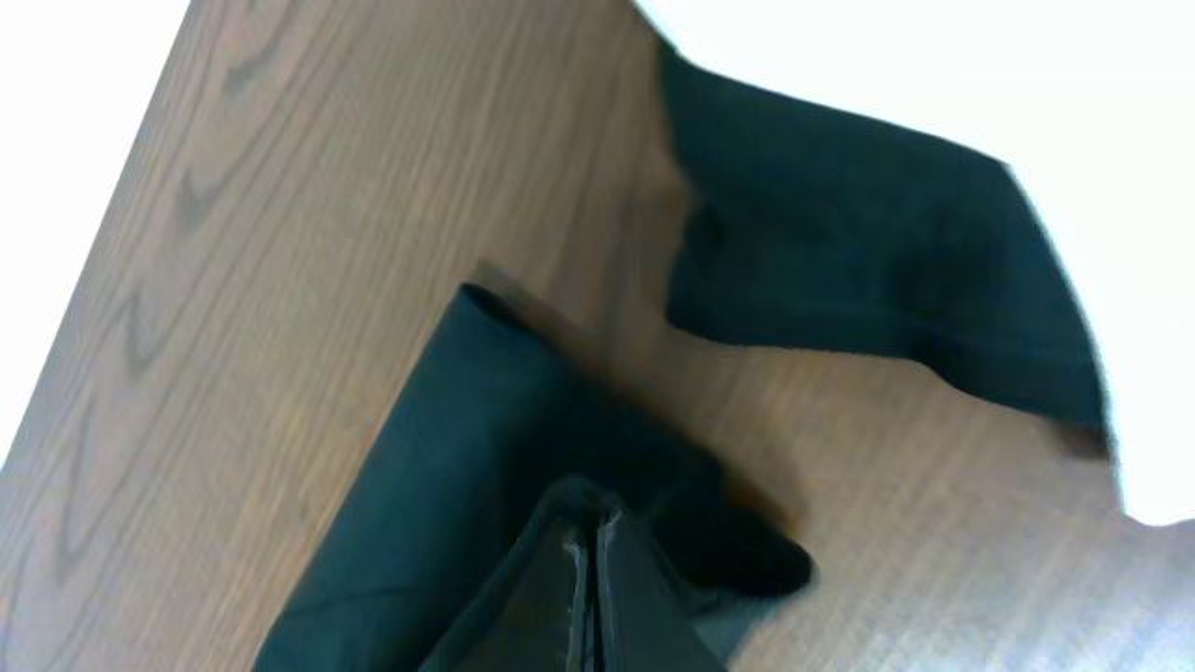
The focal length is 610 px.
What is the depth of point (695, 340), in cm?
19.6
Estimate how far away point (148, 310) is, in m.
0.343
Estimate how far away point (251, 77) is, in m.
0.316
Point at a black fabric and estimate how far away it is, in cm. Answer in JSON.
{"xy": [869, 251], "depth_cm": 16.0}
